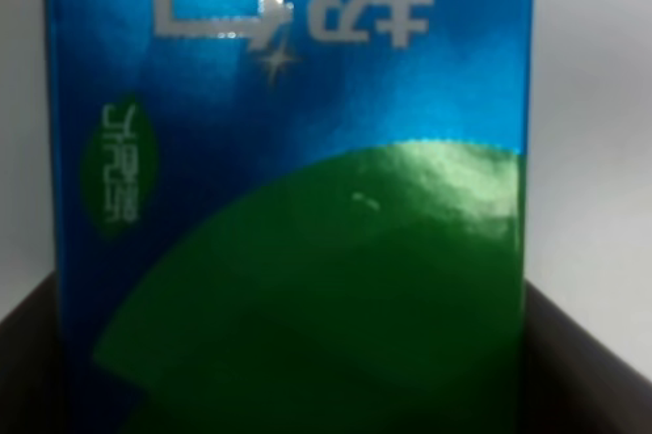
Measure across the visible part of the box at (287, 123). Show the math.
Actual span ≈ 5.1 cm
Endpoints: (50, 123), (528, 123)
Span in the image = 528 - 50 = 478 px
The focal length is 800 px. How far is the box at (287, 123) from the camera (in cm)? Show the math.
Depth = focal length · actual span / span in the image = 800 · 5.1 / 478 = 8.5 cm
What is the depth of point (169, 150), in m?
0.08
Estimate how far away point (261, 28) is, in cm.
8.3
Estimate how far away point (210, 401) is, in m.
0.09
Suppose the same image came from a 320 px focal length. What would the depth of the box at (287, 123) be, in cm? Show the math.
Depth = focal length · actual span / span in the image = 320 · 5.1 / 478 = 3.4 cm
